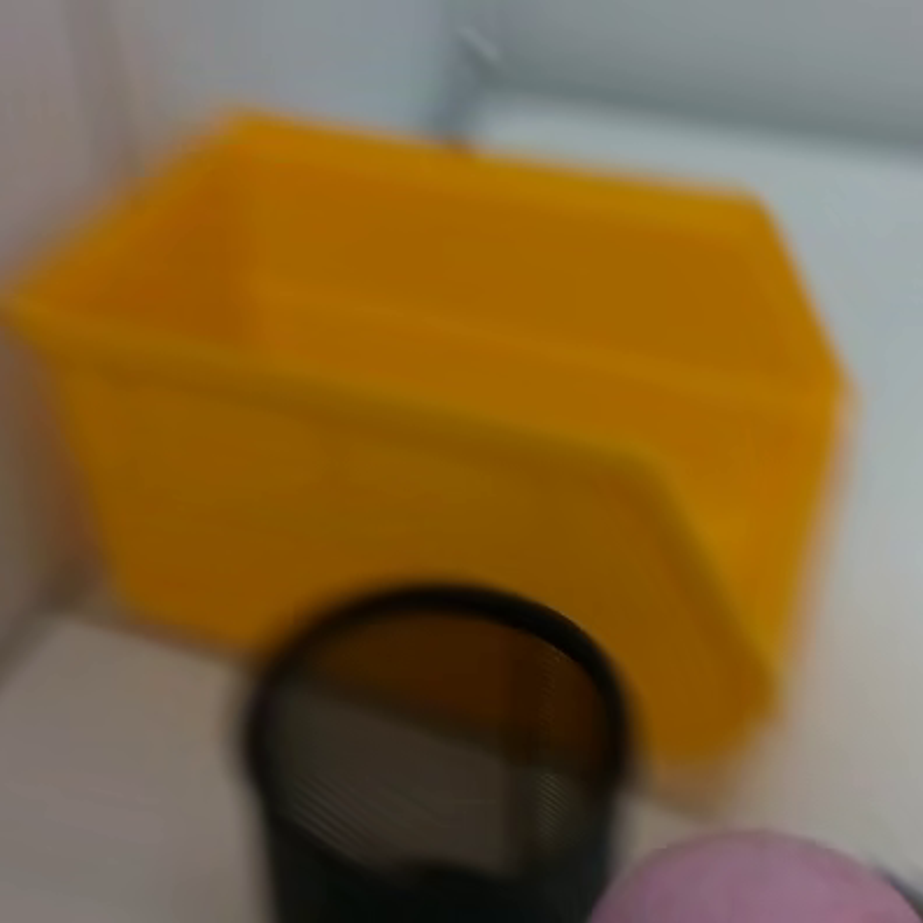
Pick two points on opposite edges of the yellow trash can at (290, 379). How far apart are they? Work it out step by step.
Physical size ≈ 24.0 cm
Endpoints: (2, 311), (818, 505)
Size in the image = √((818 − 2)² + (505 − 311)²) = 839 px
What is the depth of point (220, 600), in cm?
43.6
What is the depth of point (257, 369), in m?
0.36
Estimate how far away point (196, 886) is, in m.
0.38
